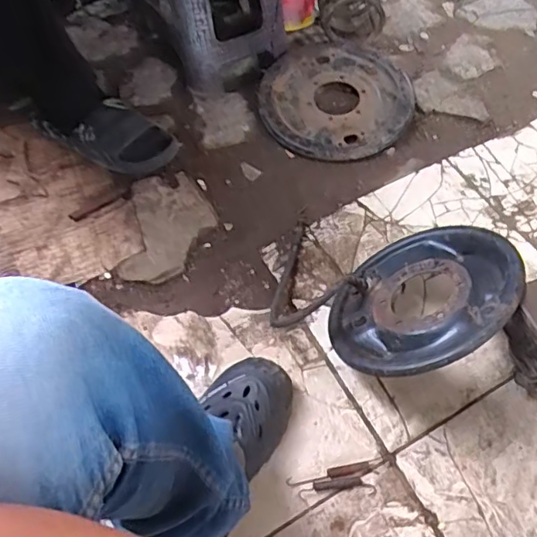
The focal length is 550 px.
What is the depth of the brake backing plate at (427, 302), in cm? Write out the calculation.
Edge pixels: (332, 347), (520, 254)
True size ≈ 28.8 cm
Size in pixels = √((520 - 332)² + (347 - 254)²) = 210 px
Distance = focal length · true size / size in pixels = 550 · 28.8 / 210 = 75.4 cm
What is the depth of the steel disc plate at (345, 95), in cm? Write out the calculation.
Edge pixels: (257, 101), (415, 101)
True size ≈ 32.2 cm
Size in pixels = 415 - 257 = 158 px
Distance = focal length · true size / size in pixels = 550 · 32.2 / 158 = 112.1 cm
